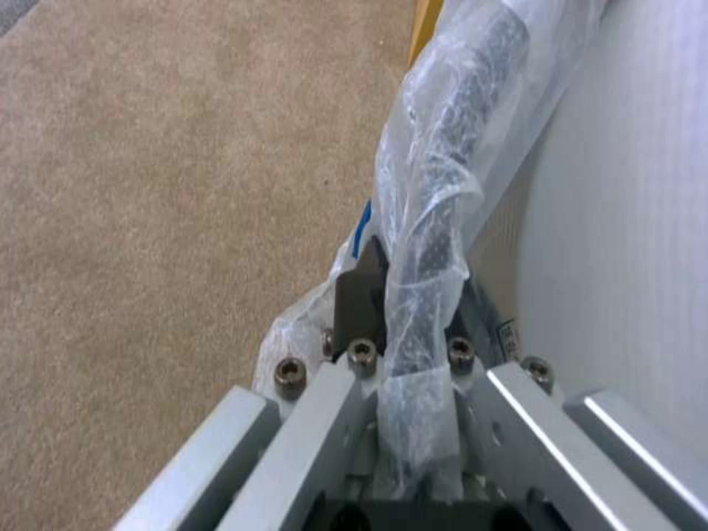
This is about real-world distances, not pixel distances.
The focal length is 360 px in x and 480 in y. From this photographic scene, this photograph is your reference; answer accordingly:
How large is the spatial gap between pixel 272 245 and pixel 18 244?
250 millimetres

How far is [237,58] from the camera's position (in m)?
0.533

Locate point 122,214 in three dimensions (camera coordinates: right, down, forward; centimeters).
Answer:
(-25.5, -4.4, 39.2)

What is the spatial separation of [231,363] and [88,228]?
0.629ft

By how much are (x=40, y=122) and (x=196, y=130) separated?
0.171 m

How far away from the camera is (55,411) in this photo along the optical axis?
30.6 cm

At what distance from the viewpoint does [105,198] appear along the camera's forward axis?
0.395m

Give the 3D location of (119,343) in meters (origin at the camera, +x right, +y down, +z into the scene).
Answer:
(-0.224, 0.054, 0.340)

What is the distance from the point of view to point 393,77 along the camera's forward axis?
60.4 centimetres

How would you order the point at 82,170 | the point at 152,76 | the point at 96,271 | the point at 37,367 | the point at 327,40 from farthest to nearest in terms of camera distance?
1. the point at 327,40
2. the point at 152,76
3. the point at 82,170
4. the point at 96,271
5. the point at 37,367

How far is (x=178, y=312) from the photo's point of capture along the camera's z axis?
0.365 meters

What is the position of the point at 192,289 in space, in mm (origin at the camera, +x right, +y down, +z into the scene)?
(-169, 17, 378)

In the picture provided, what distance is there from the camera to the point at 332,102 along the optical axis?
54.2cm

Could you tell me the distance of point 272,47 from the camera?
55.9cm

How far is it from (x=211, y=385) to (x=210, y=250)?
0.117 metres

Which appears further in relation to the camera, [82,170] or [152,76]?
[152,76]

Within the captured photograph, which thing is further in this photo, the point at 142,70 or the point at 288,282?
the point at 142,70

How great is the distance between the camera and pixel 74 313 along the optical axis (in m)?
0.340

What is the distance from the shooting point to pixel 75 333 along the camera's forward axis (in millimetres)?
334

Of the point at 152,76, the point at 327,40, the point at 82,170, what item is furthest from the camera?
the point at 327,40

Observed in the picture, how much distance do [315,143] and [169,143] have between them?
7.30 inches

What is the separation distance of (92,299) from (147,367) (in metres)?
0.079

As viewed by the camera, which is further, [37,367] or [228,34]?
[228,34]
